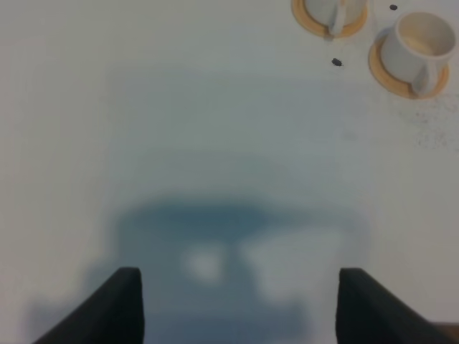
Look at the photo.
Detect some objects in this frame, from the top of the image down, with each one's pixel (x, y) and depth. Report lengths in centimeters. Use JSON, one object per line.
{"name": "round wooden coaster", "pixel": [300, 11], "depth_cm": 42.7}
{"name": "white ceramic cup", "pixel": [415, 50], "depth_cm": 40.1}
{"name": "round wooden coaster", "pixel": [395, 86], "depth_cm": 40.5}

